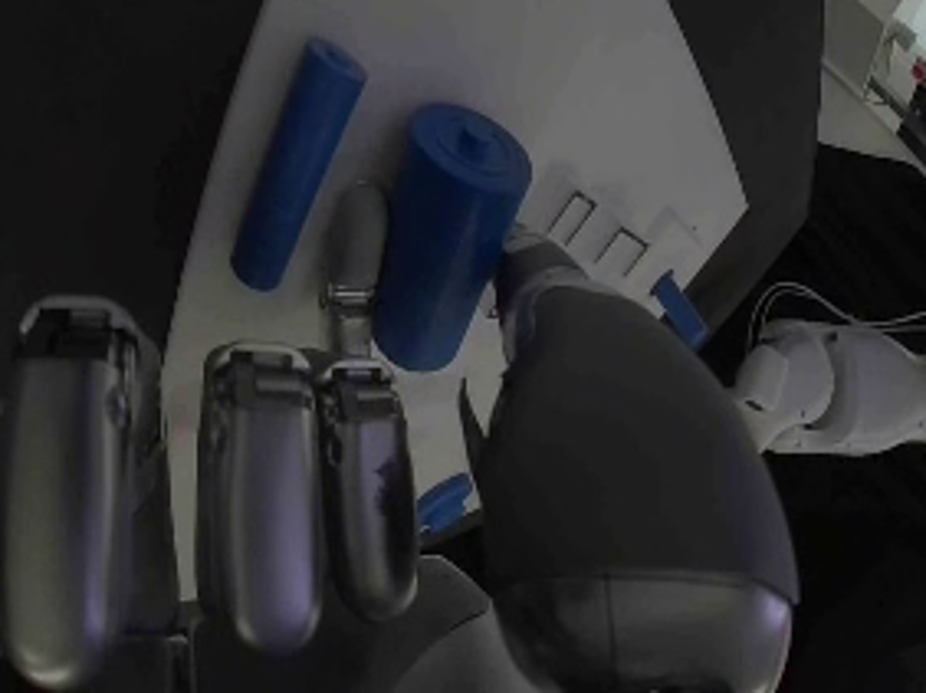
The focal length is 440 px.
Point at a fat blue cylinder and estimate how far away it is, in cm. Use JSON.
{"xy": [444, 231], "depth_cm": 10.1}
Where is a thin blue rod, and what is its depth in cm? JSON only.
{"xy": [297, 159], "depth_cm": 8.9}
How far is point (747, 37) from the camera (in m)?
0.17
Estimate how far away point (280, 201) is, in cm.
9.3
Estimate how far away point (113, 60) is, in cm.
7.3
